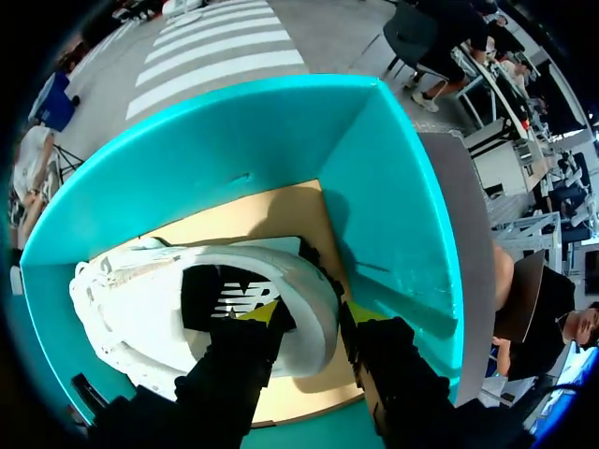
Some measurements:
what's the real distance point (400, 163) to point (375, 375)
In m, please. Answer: 0.089
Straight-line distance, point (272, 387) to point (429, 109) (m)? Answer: 1.908
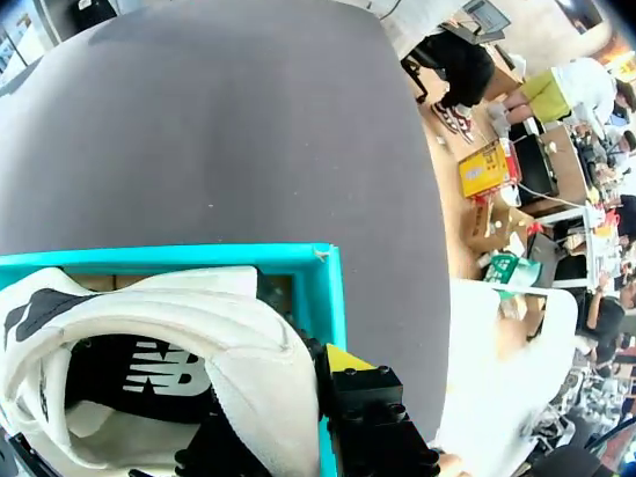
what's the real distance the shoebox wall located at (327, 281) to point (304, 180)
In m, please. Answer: 0.184
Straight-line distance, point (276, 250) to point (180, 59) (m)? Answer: 0.394
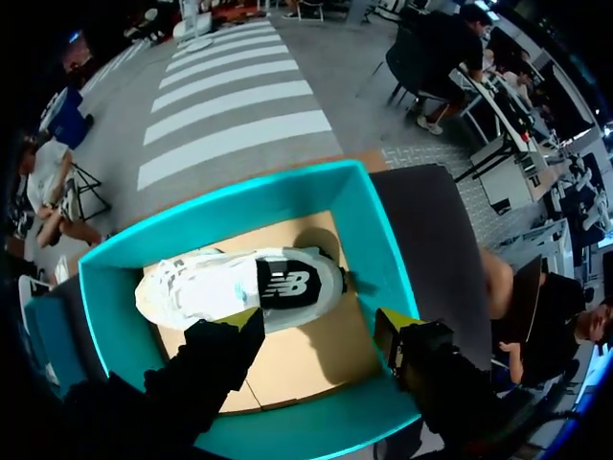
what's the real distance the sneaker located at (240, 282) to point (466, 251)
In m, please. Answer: 0.432
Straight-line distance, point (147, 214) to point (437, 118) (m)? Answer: 2.269
